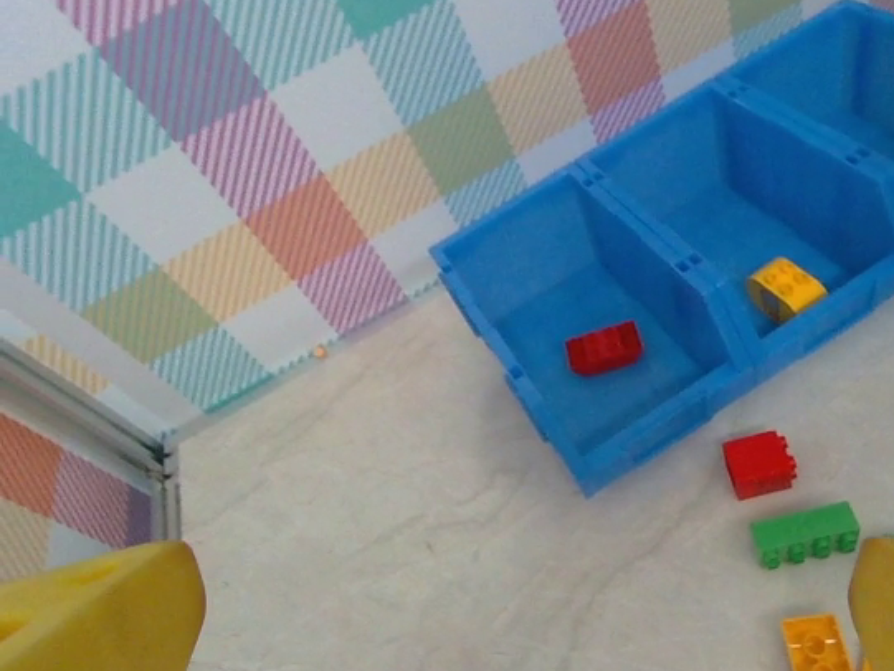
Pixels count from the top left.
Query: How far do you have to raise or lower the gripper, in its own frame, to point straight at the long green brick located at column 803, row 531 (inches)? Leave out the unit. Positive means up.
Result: -8.7
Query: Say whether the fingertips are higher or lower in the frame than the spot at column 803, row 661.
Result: Higher.
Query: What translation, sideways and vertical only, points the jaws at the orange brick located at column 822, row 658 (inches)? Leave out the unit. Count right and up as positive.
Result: 6.9, -10.4
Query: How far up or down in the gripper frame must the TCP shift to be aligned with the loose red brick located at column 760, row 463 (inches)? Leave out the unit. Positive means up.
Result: -8.1
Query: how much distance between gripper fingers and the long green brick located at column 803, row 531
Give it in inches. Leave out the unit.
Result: 14.8
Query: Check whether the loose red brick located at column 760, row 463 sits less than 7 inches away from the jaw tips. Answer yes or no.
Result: No.
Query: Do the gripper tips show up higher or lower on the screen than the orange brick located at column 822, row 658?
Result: Higher.
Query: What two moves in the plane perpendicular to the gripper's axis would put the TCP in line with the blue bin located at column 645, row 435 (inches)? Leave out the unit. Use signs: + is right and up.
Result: 3.5, -7.9
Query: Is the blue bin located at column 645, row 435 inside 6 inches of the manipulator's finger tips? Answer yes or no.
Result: No.
